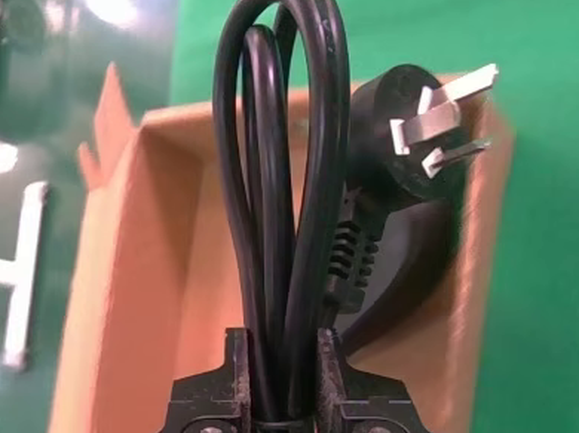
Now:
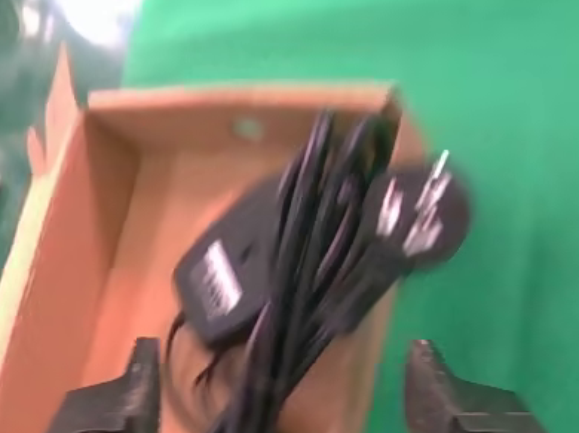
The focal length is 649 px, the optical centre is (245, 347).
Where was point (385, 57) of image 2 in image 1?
out of view
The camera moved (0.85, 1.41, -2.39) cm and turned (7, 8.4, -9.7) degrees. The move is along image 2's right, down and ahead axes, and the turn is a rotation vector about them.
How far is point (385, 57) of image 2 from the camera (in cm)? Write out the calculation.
Same point in image 1: out of view, so can't triangulate
Depth by eye ≈ 34.6 cm
